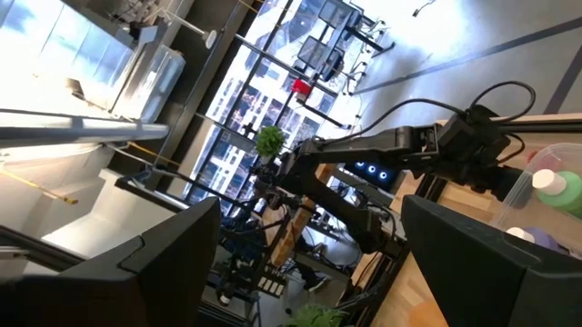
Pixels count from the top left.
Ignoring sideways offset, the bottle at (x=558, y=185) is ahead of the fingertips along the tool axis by 23.2 cm.
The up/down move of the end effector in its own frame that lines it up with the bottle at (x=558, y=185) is 9.9 cm down.
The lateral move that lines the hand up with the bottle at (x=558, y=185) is 32.1 cm right.
